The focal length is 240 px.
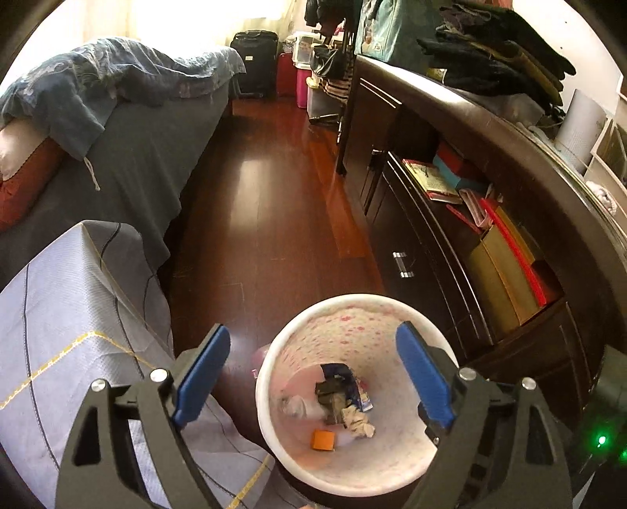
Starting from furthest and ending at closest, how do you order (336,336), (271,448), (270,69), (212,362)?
(270,69) > (336,336) > (271,448) > (212,362)

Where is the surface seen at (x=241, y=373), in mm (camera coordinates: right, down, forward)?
(-195, 305, 576)

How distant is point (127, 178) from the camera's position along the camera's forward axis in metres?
0.380

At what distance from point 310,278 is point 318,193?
471 mm

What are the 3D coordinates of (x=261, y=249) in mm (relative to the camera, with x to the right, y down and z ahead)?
(-188, -38, 843)

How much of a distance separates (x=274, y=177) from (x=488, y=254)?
3.221 ft

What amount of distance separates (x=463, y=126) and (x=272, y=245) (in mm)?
706

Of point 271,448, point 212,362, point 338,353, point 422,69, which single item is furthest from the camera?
point 422,69

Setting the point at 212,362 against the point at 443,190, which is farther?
the point at 443,190

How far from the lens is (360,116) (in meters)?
0.830

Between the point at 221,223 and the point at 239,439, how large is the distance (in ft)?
2.551

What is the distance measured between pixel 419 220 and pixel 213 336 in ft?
1.796

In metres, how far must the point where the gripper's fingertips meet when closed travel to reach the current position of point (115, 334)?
0.175

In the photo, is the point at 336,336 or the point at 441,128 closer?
the point at 336,336

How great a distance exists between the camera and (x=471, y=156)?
0.339 meters

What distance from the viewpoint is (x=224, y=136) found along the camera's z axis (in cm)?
136.0

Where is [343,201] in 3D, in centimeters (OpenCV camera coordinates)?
(13.2, -26.8, 107.1)

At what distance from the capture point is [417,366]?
0.269ft

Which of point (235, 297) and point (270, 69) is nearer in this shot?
point (235, 297)

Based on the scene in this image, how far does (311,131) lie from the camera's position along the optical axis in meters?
1.524

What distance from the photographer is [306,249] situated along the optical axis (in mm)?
870

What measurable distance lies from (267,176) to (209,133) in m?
0.377

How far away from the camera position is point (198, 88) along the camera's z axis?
0.661m

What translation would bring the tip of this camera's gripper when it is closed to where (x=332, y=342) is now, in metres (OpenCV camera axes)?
(0.027, 0.091, 0.223)

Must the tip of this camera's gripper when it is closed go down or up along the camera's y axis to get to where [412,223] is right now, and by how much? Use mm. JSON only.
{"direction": "up", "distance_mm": 127}

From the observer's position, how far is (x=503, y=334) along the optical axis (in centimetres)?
32.1

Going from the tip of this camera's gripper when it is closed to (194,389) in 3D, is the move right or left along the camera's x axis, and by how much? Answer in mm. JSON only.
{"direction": "left", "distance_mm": 41}
